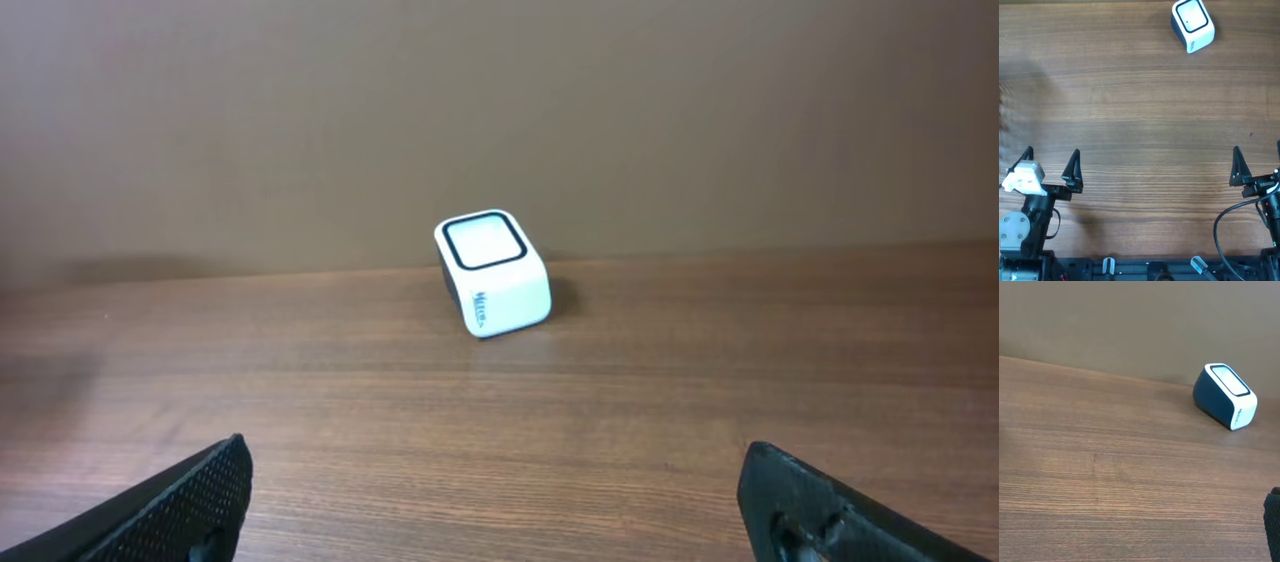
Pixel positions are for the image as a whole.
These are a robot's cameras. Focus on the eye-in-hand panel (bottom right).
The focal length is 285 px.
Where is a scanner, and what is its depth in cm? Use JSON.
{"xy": [1226, 396], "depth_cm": 52.7}
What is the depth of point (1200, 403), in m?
0.586
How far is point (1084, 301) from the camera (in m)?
0.553
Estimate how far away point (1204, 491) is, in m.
0.377
